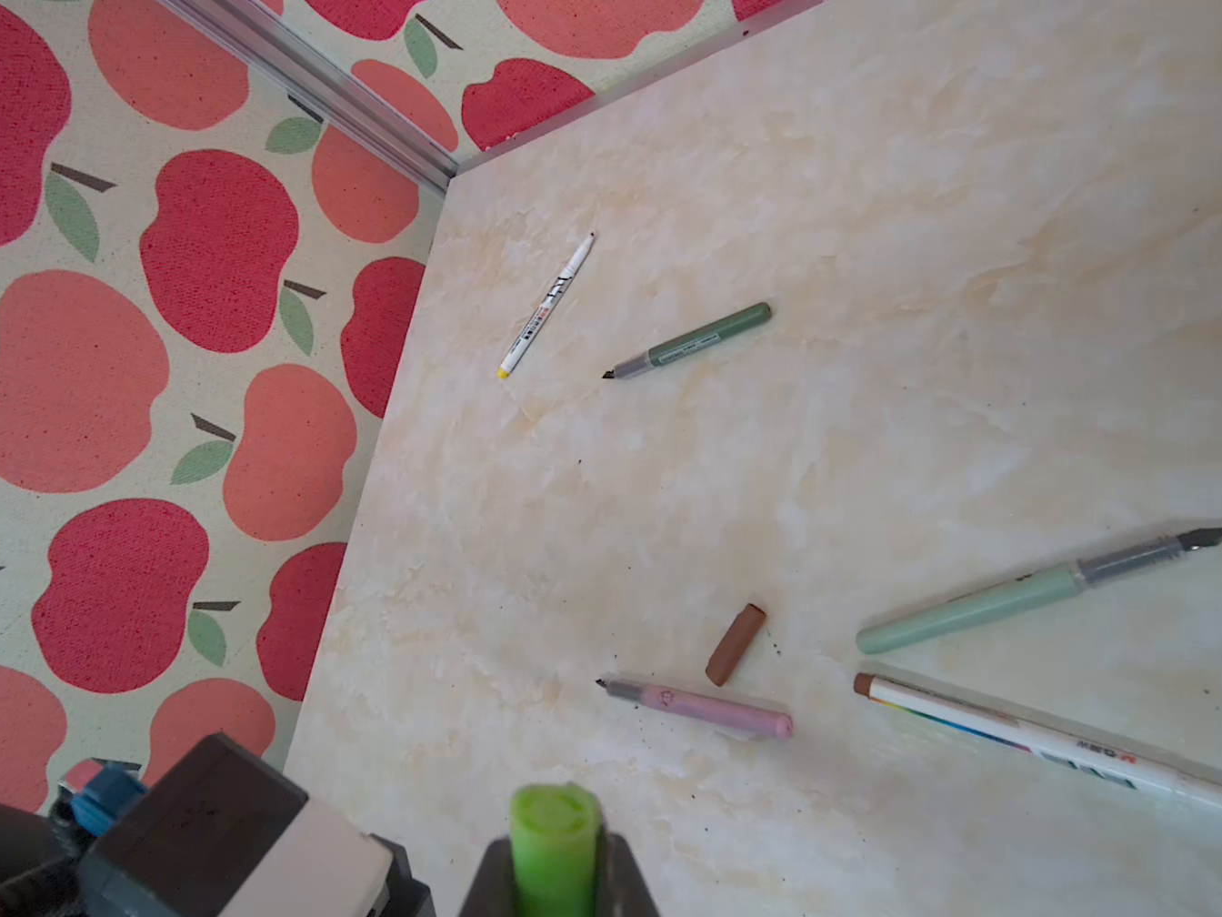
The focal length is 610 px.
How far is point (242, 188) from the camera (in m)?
0.629
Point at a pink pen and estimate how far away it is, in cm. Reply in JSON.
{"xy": [759, 721], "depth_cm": 29.4}
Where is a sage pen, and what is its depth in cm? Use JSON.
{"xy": [1068, 578], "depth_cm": 22.0}
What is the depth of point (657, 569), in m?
0.368
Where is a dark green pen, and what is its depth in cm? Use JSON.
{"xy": [754, 316], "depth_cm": 34.8}
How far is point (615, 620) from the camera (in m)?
0.382
